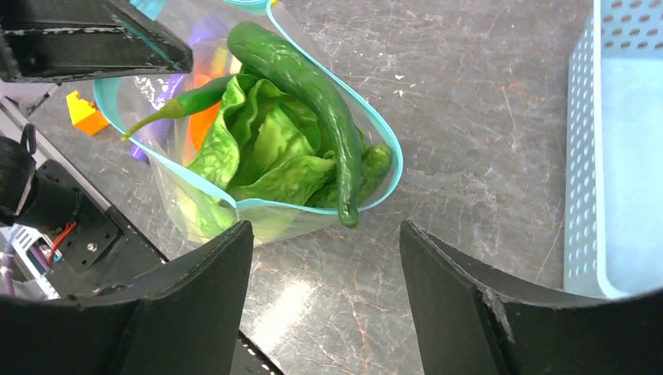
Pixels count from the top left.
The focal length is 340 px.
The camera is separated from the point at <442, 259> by 0.097 m.
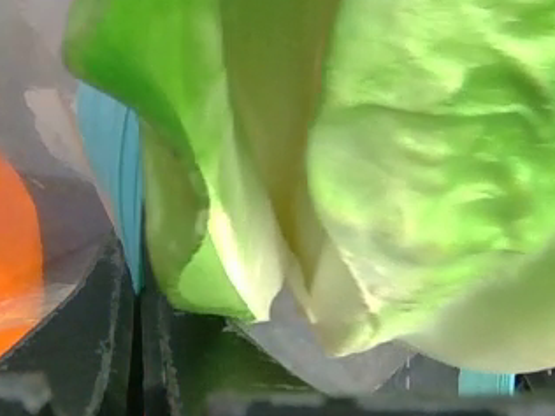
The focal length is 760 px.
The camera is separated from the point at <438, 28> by 0.089 m.
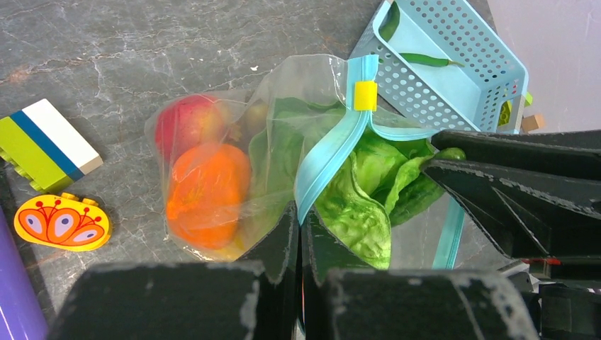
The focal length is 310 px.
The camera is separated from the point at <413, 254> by 0.442 m.
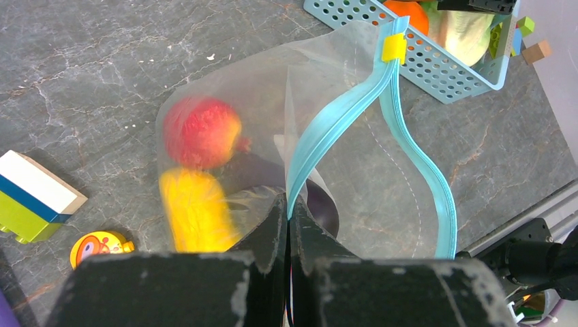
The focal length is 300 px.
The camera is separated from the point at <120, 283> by 0.032 m.
